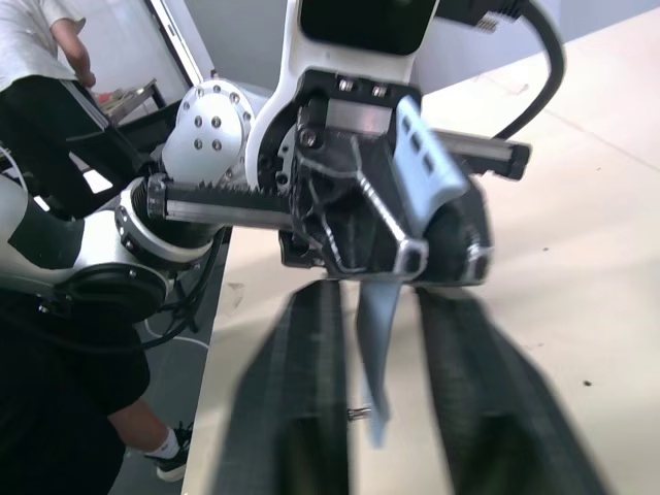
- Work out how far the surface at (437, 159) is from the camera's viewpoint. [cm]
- Maybe 7.0 cm.
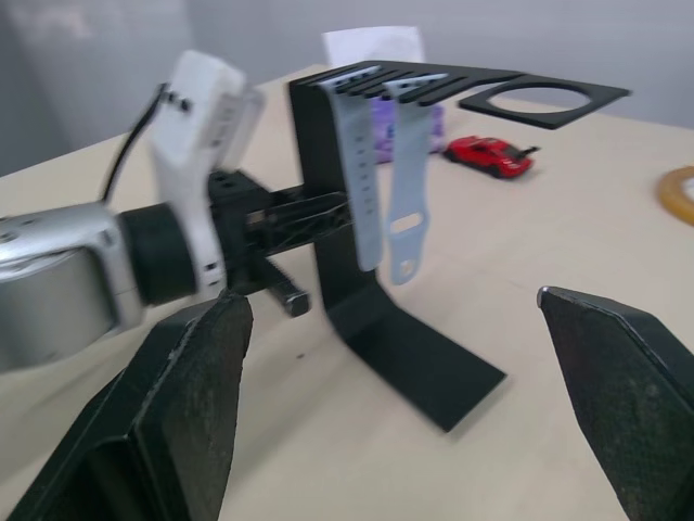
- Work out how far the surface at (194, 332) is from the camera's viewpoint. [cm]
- Maybe 7.1 cm.
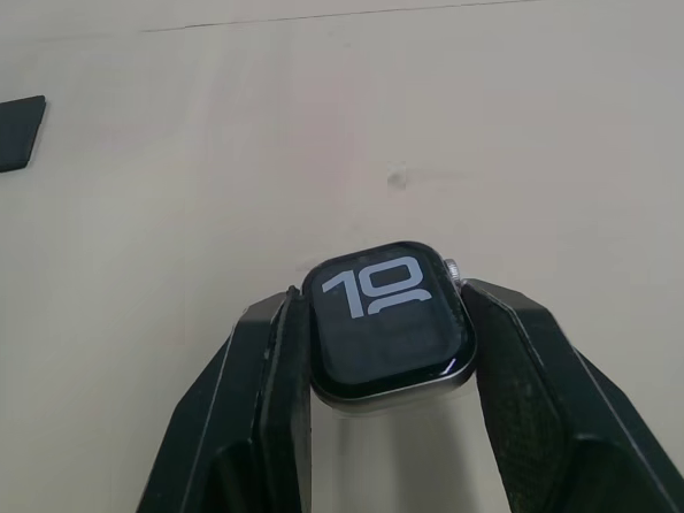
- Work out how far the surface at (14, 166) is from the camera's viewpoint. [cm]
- Maybe 18.5 cm.
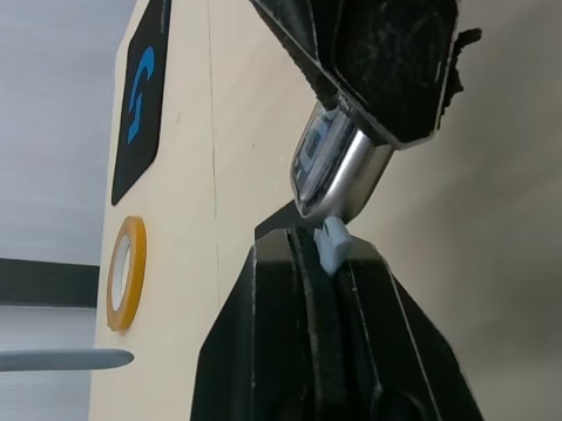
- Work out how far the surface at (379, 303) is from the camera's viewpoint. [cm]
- Maybe 6.5 cm.
